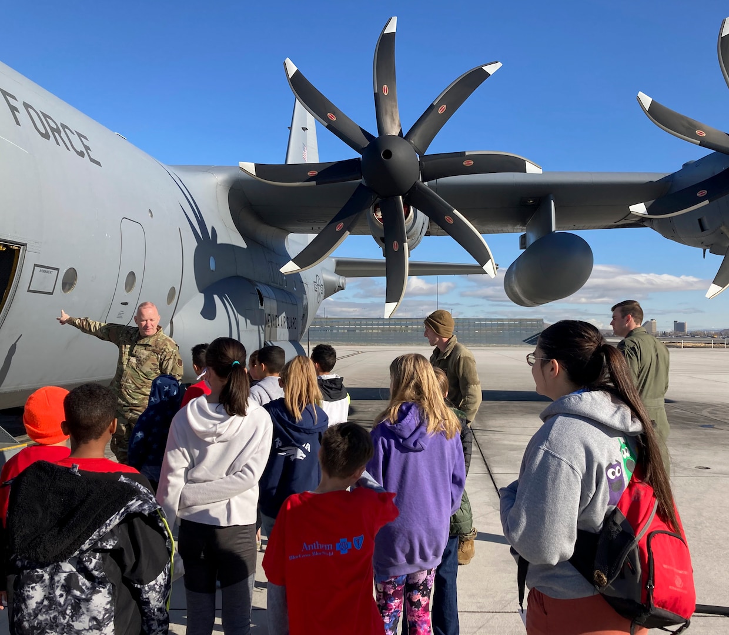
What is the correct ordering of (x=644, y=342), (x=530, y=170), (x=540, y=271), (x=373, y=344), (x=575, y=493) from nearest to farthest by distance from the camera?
1. (x=575, y=493)
2. (x=644, y=342)
3. (x=530, y=170)
4. (x=540, y=271)
5. (x=373, y=344)

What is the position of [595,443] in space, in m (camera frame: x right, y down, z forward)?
(0.68, 0.37, 1.57)

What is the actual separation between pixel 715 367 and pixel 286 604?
92.1 feet

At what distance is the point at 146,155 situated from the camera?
7.54 meters

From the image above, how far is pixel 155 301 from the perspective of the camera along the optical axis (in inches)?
273

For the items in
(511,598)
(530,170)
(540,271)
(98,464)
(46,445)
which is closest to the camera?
(98,464)

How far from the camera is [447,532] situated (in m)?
2.54

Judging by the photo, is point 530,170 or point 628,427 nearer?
point 628,427

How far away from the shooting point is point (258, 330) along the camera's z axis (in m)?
9.16

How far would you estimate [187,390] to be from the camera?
3.44 meters

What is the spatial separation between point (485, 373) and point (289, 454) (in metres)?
19.6

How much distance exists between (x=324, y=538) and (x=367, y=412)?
8642mm

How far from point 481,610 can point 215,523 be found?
5.66ft

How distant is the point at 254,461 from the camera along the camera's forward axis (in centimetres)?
261

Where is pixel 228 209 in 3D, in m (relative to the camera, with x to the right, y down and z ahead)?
(-2.47, -1.97, 9.64)

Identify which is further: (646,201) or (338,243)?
(646,201)

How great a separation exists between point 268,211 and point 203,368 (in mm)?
5930

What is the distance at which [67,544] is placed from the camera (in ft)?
5.22

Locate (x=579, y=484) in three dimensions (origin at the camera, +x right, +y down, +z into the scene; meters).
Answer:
(0.62, 0.48, 1.54)

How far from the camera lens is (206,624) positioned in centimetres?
258

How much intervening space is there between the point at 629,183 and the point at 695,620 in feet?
27.5

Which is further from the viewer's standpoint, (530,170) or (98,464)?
(530,170)

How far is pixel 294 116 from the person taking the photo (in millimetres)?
14672
